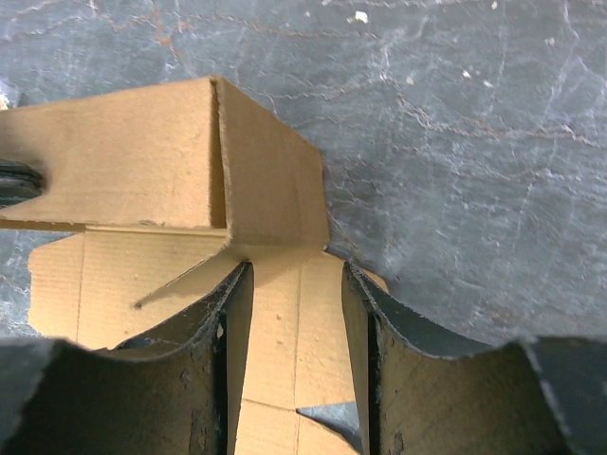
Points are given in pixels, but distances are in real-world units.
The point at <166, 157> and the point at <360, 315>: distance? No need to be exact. 8 cm
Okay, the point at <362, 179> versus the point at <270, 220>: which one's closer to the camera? the point at <270, 220>
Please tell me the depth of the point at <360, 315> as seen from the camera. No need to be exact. 10 cm
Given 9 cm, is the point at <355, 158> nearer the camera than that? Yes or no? no
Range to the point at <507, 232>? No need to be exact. 16 cm
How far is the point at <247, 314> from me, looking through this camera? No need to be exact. 13 cm
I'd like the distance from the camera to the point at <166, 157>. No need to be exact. 12 cm
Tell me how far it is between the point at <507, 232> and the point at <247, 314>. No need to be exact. 12 cm
